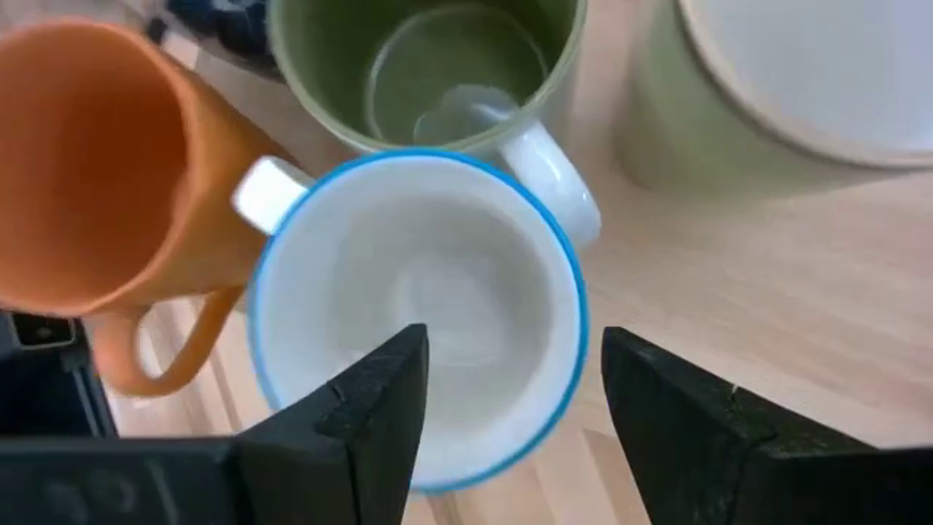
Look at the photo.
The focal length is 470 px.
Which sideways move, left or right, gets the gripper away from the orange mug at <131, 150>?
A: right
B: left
A
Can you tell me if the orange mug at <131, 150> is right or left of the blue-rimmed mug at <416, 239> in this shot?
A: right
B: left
B
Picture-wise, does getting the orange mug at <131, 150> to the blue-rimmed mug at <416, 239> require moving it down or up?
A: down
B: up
A
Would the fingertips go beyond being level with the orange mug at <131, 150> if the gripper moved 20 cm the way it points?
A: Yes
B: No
A
